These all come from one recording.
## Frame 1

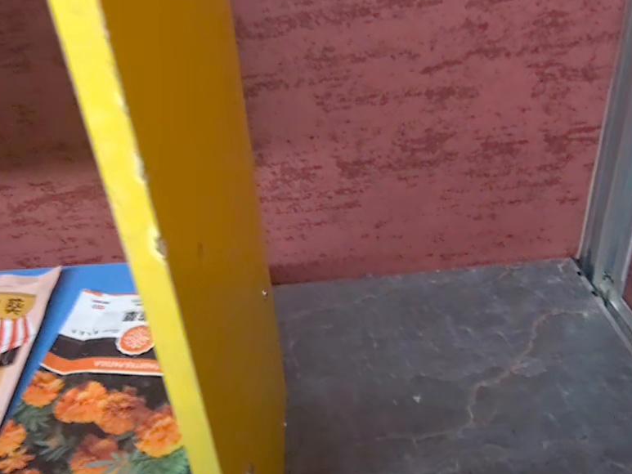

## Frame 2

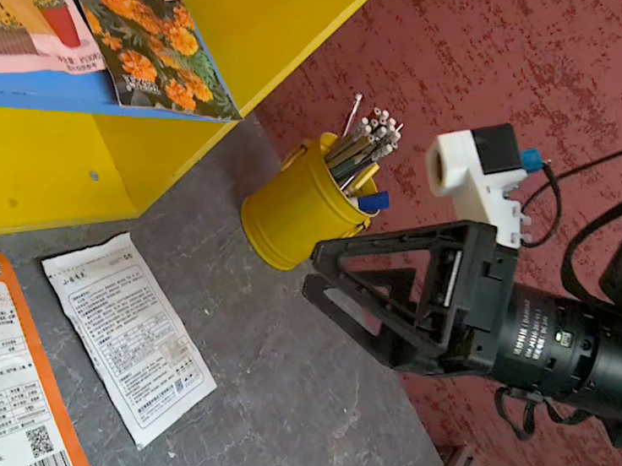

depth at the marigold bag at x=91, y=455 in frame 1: 27.9 centimetres
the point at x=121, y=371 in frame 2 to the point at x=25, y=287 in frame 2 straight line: 9.0 centimetres
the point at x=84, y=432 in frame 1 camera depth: 29.0 centimetres
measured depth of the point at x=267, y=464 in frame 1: 33.9 centimetres
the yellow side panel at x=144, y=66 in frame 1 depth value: 15.3 centimetres
